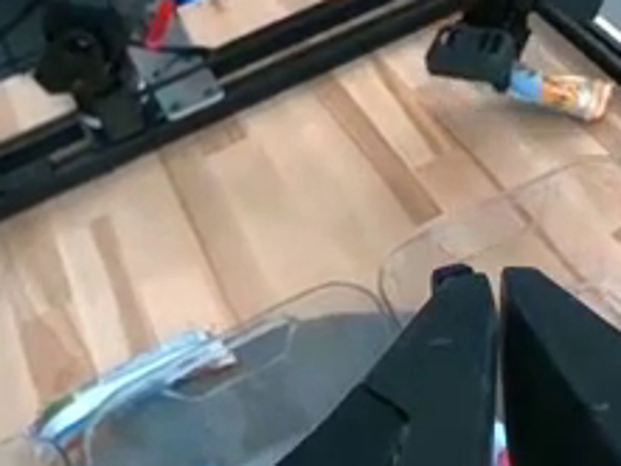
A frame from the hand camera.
the surface at (611, 141) z distance from camera - 67.6 cm
farther item, the surface at (420, 352) vs the surface at (597, 82) - the surface at (597, 82)
estimated 3D distance, the surface at (512, 192) to the surface at (616, 228) - 8.3 cm
estimated depth of the surface at (512, 77) - 70.5 cm
the surface at (512, 192) observed depth - 66.9 cm
direct distance the surface at (512, 77)–the surface at (597, 82) - 6.8 cm
d(the surface at (611, 141), the surface at (332, 310)) - 24.8 cm
depth to the surface at (616, 228) - 62.3 cm
